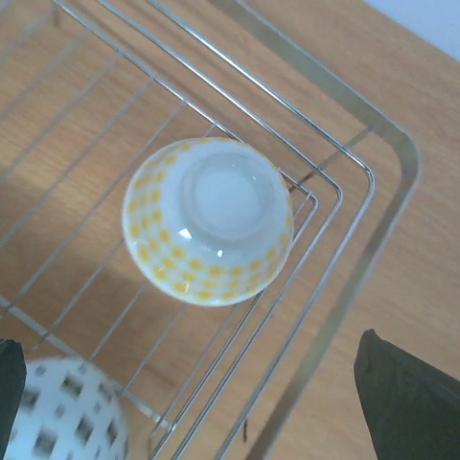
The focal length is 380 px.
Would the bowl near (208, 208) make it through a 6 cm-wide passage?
no
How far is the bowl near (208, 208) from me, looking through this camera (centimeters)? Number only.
21.5
